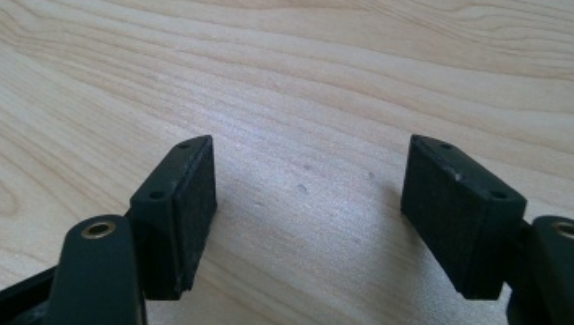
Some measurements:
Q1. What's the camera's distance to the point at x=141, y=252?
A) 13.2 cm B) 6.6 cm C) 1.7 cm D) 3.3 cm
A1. B)

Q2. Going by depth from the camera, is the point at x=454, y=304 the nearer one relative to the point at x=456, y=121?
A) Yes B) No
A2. A)

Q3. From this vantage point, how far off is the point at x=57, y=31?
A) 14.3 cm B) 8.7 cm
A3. A)

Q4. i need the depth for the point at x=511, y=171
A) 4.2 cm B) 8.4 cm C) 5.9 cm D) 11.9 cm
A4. D)

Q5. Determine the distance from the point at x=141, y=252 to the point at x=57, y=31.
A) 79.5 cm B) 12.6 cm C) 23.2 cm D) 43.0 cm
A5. B)

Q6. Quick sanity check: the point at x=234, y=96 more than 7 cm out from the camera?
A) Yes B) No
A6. A)

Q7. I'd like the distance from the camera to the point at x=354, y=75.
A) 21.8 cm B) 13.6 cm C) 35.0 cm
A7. B)

